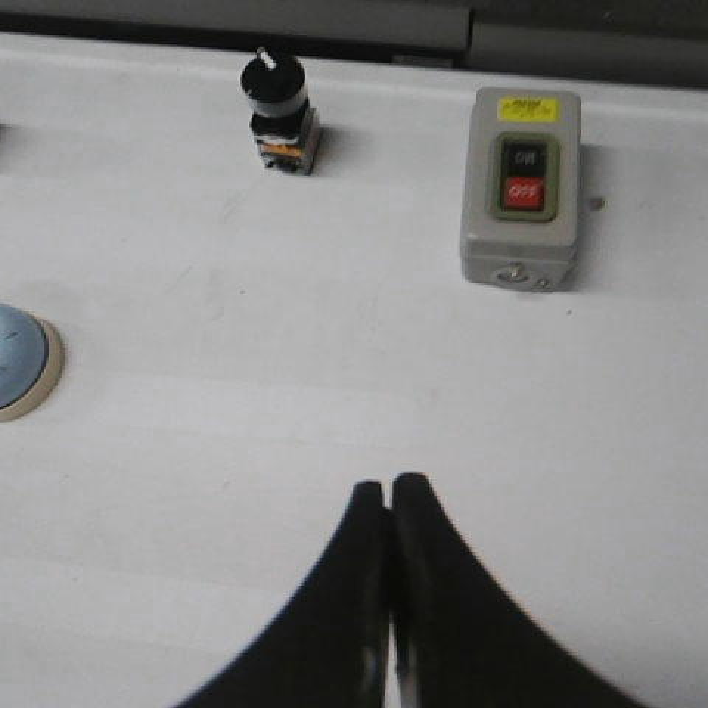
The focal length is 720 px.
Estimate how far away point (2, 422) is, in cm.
38.4
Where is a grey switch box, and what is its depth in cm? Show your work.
Position in the image: (522, 170)
Opposite edges: (515, 288), (527, 92)
Size in the image = sqrt((527 - 515)^2 + (288 - 92)^2) = 196 px
Actual size ≈ 10.5 cm
Distance = focal length * actual size / size in the image = 720 * 10.5 / 196 = 38.6 cm
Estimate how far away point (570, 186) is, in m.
0.369
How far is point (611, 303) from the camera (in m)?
0.396
